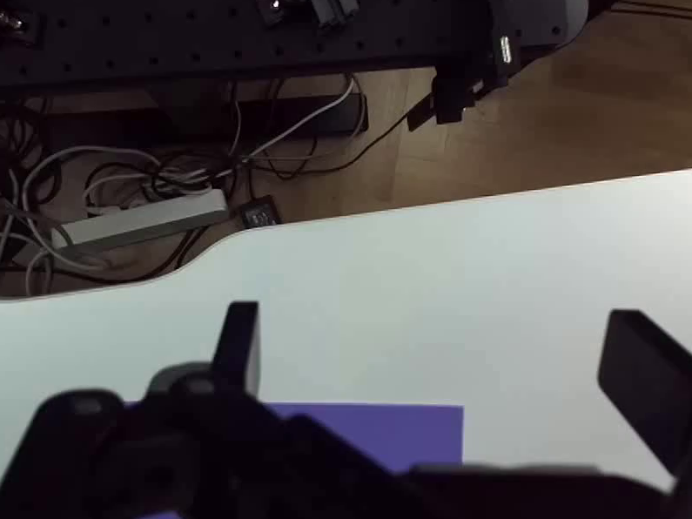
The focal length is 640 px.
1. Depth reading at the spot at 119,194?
Approximately 117.3 cm.
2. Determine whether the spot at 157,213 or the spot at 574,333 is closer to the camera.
The spot at 574,333.
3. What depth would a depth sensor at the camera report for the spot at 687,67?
Approximately 135.6 cm.
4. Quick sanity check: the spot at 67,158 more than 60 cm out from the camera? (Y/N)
Y.
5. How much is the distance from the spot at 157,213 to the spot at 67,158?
Approximately 20.2 cm.
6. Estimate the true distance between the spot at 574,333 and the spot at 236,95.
Approximately 81.9 cm.
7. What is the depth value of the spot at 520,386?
Approximately 53.6 cm.
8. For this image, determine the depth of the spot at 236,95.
Approximately 116.2 cm.
